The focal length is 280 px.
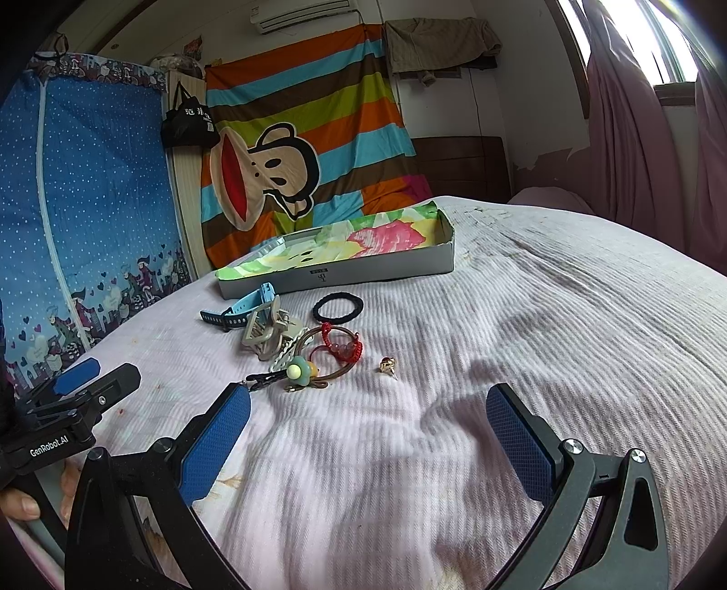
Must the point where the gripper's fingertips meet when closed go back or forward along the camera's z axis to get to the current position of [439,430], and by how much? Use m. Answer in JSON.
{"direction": "forward", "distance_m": 0.027}

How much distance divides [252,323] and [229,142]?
160.8 centimetres

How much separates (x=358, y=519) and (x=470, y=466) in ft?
0.216

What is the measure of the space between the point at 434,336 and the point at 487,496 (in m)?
0.135

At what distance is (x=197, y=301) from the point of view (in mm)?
366

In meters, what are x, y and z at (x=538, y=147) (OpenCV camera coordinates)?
(0.961, -0.879, 1.143)

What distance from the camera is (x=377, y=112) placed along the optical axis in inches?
55.36

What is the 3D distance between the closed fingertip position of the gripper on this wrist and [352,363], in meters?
0.100

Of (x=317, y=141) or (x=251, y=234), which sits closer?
(x=251, y=234)

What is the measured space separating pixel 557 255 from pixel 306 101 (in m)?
1.803

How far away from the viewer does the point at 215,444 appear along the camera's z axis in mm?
77

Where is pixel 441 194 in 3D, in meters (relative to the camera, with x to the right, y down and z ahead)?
(0.487, -0.714, 1.634)

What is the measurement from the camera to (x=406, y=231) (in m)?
0.489

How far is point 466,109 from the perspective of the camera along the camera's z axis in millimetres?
1426

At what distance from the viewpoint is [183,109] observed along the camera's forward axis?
3.049ft

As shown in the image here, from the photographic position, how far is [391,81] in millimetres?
1421

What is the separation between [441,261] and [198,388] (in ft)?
0.938

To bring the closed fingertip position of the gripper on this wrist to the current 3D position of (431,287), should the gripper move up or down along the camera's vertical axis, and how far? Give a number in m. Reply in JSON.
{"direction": "up", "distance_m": 0.055}

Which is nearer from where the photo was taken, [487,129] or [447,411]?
[447,411]

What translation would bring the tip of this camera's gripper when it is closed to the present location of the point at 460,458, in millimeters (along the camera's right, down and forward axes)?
(51, 47, 2)

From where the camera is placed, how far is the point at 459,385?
0.187 m

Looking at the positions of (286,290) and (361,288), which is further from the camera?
(286,290)

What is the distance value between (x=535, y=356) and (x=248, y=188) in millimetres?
1602

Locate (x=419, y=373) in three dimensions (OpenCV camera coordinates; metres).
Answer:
(0.041, 0.051, 0.204)

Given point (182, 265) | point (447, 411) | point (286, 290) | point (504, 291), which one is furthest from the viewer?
point (182, 265)

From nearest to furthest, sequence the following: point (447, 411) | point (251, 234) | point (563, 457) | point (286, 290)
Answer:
point (563, 457) → point (447, 411) → point (286, 290) → point (251, 234)

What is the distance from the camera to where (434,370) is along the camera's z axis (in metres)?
0.202
